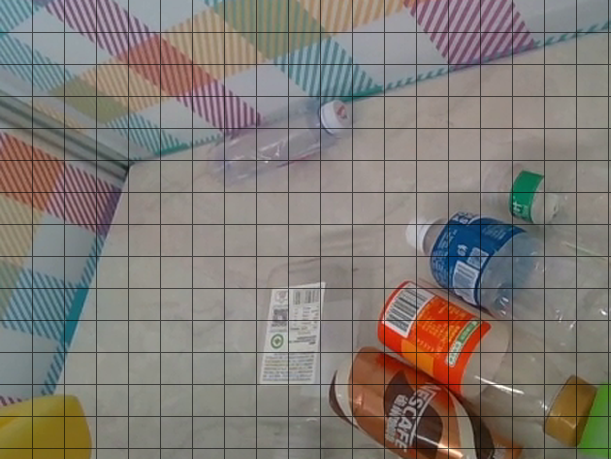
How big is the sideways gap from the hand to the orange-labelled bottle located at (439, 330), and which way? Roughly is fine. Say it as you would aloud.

right six centimetres

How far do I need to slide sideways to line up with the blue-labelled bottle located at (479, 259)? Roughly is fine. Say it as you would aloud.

right nine centimetres

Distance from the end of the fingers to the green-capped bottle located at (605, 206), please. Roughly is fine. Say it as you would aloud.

thirty-four centimetres

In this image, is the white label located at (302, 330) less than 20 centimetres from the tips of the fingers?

no

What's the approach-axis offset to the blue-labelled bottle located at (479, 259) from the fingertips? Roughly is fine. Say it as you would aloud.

twenty-five centimetres

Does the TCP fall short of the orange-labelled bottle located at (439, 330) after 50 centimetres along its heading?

no

